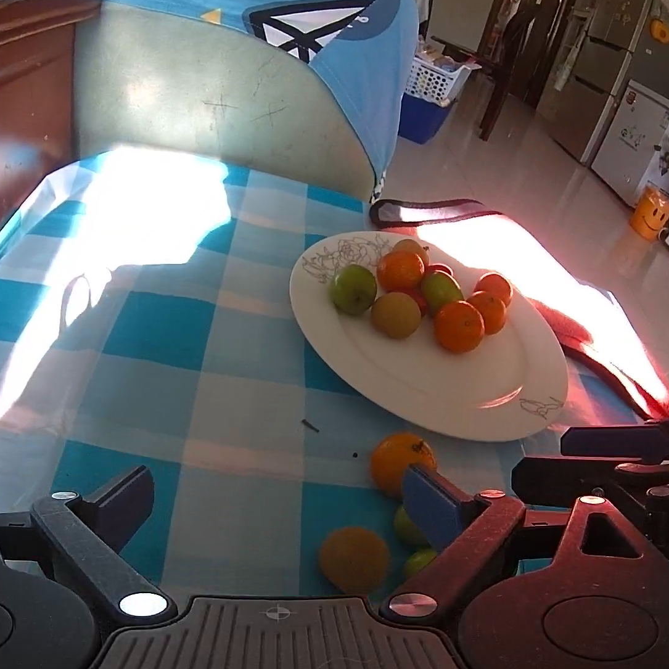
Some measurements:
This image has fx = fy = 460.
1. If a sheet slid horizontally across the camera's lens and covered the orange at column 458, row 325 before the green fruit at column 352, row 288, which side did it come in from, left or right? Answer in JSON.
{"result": "right"}
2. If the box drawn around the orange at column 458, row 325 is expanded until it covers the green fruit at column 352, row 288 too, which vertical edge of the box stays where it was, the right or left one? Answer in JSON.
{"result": "right"}
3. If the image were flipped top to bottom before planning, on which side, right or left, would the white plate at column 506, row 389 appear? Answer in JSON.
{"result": "right"}
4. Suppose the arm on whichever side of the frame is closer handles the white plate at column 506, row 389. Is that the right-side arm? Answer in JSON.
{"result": "yes"}
